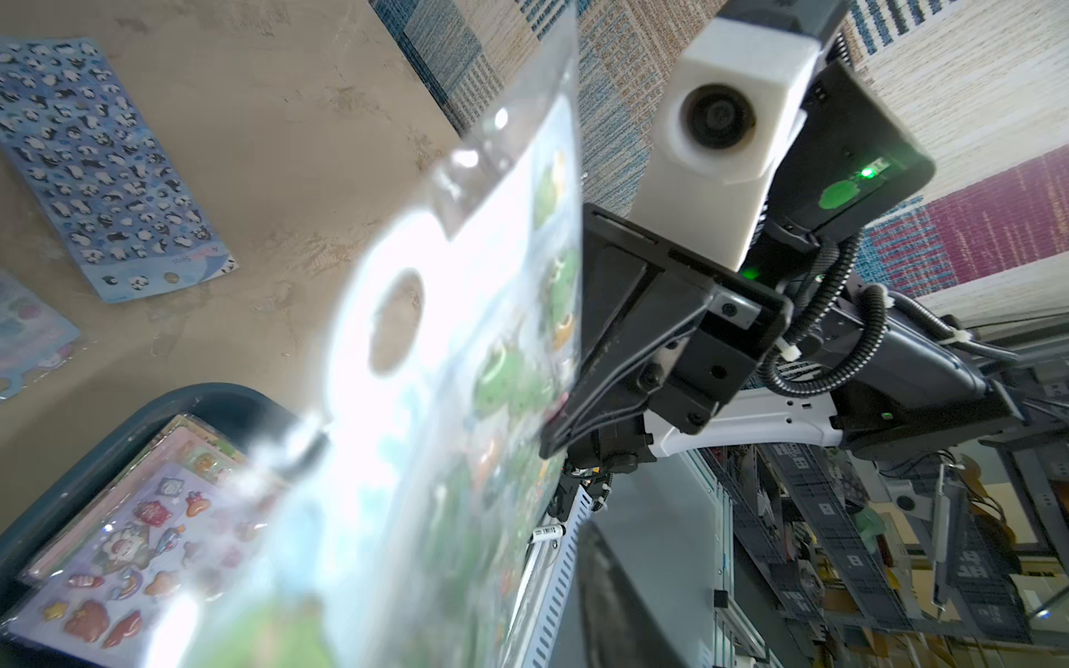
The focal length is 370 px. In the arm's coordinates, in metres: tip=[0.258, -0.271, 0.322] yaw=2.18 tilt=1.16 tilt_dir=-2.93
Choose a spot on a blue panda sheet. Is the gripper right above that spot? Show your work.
Blue panda sheet: at (124, 212)
Spot straight below the gripper: (258, 554)
Offset right in the picture ≈ -0.166 m
Offset up in the picture ≈ 0.222 m
Picture right, in the arm's axes = (cos(yaw), sin(yaw)) = (cos(2.18), sin(2.18)) = (-0.572, 0.820)
Picture up, in the arm's axes = (-sin(yaw), cos(yaw)) = (-0.820, -0.572)
Move = offset right × picture right + offset up × picture up = -0.166 × (-0.572, 0.820) + 0.222 × (-0.820, -0.572) = (-0.087, -0.263) m
New position = tip + move = (0.258, -0.271) + (-0.087, -0.263) = (0.171, -0.534) m
Length of the move = √((-0.087)² + (-0.263)²) = 0.277 m
Lined up (within 0.02 m)? 0.277 ≥ 0.02, so no
